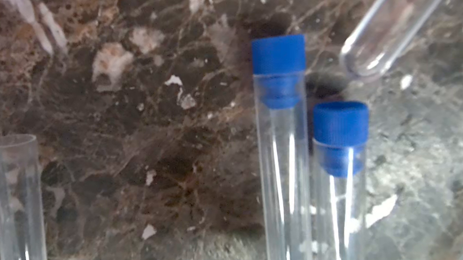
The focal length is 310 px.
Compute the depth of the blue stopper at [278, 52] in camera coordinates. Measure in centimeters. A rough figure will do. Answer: 9 cm
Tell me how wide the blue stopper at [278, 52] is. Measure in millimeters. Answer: 14 mm
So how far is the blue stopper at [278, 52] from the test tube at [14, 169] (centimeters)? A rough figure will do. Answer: 10 cm
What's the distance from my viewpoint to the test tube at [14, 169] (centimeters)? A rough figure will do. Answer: 12 cm
